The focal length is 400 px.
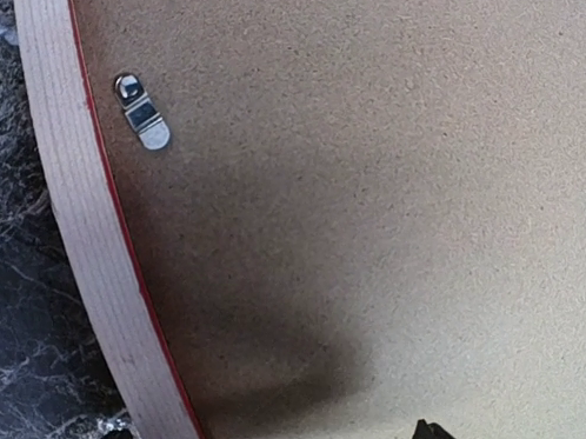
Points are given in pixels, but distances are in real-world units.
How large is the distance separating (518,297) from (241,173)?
0.335ft

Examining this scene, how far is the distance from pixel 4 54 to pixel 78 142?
0.164ft

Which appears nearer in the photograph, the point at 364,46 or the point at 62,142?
the point at 62,142

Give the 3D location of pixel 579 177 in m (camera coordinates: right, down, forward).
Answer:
(0.111, -0.017, 0.129)

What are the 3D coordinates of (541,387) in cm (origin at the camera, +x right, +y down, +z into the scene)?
(10.0, 6.5, 13.0)

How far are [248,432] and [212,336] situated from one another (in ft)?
0.110

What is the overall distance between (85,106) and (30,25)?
0.105ft

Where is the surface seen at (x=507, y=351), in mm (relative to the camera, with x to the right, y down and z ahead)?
(77, 46, 125)

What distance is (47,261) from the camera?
10.4cm

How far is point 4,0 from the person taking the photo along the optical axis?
95 mm

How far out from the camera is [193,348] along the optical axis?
0.347 feet

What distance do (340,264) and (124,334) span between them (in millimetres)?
61

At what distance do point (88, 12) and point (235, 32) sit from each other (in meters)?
0.044

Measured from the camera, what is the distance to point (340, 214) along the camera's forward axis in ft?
0.363

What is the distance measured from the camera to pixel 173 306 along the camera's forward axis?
0.104 metres

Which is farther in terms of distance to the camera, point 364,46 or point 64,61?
point 364,46

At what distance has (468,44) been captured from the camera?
0.382 ft

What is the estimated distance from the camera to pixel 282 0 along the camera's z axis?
0.105m

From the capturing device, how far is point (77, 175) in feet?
0.296

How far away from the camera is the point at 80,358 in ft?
0.353

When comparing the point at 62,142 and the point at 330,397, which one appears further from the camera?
the point at 330,397
